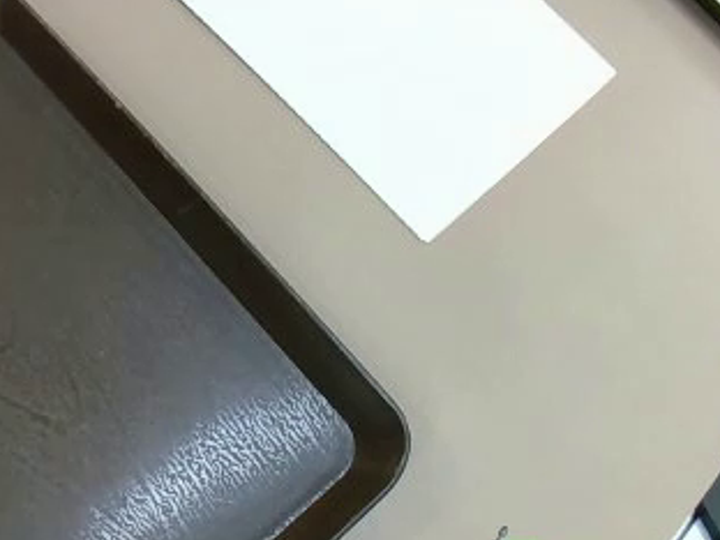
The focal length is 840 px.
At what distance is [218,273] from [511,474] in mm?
198

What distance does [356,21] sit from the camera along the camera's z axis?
21.23 inches

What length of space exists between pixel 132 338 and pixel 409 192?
187 mm

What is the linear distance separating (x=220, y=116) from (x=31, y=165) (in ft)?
0.381

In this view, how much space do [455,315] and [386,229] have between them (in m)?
0.064

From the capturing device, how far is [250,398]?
0.431 m

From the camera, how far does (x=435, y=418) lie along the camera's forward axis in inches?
17.96

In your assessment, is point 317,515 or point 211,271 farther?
point 211,271

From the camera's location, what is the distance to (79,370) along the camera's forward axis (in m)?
0.414

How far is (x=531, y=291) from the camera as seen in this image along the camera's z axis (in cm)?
49.8

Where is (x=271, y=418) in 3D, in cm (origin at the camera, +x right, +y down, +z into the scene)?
(-4.6, 7.8, 43.0)

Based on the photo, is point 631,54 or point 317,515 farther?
point 631,54

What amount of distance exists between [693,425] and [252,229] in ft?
0.981

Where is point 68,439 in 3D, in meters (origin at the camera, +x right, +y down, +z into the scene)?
(-0.147, 0.086, 0.400)

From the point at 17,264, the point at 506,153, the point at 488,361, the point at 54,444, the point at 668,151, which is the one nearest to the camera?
the point at 54,444

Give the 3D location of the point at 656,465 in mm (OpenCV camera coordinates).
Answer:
(184, 115, 480)

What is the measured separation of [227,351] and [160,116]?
0.150 metres

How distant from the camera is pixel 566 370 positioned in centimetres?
48.6

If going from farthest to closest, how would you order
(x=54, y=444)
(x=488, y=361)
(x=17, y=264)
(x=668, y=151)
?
(x=668, y=151) → (x=488, y=361) → (x=17, y=264) → (x=54, y=444)

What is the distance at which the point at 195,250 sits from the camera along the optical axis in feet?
1.480

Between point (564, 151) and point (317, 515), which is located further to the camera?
point (564, 151)

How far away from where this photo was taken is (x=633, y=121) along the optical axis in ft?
1.863

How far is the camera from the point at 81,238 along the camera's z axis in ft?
1.440
